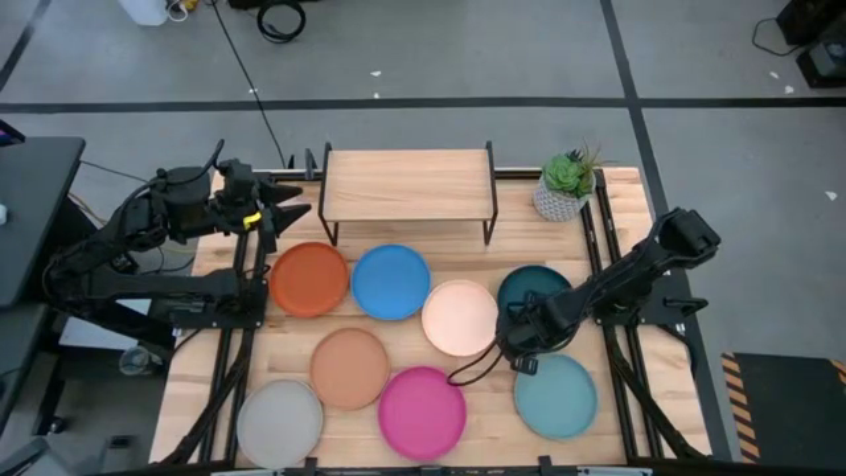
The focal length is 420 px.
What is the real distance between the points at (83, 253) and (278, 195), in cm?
30.6
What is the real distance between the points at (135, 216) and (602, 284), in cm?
73.9
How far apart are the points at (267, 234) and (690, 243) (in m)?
0.67
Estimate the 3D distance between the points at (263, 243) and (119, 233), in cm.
20.7
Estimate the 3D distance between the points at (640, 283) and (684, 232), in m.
0.20
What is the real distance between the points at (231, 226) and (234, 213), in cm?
2.4
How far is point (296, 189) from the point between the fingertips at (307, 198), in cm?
2.8
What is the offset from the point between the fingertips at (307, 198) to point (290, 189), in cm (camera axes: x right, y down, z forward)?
-3.1, -1.7, 0.1
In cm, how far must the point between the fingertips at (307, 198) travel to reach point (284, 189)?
4.3
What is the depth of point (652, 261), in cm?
65.8
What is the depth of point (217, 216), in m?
0.66
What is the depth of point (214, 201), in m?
0.67
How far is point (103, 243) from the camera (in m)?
0.64
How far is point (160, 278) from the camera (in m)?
0.84
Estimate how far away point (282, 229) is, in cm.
71.0
